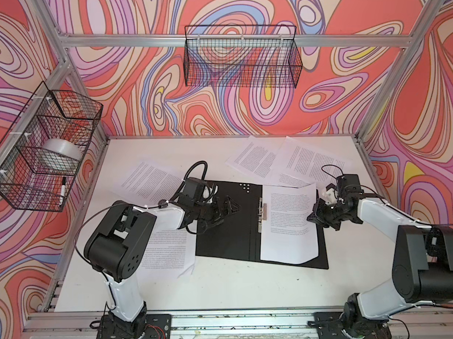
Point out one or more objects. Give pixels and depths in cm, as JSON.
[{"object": "white tape roll", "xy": [57, 155], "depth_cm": 70.9}, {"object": "metal folder clip", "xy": [262, 212], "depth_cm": 97.8}]
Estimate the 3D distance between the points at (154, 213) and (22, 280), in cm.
53.1
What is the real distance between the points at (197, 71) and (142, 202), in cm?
54.5
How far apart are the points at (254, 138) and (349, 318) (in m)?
0.780
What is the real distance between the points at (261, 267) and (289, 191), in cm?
31.8
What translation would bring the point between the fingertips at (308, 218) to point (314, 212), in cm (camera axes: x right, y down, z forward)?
-1.3, -3.8, -10.3
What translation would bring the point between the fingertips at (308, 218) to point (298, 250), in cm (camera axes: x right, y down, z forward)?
-4.8, 9.8, -4.4
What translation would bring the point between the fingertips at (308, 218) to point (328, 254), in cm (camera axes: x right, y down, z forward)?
5.2, 11.0, -4.8
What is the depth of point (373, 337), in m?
0.732
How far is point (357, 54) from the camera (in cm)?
99.9
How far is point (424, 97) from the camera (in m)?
0.883
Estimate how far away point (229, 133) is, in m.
1.270
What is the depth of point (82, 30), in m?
0.903
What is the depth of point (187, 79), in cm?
91.6
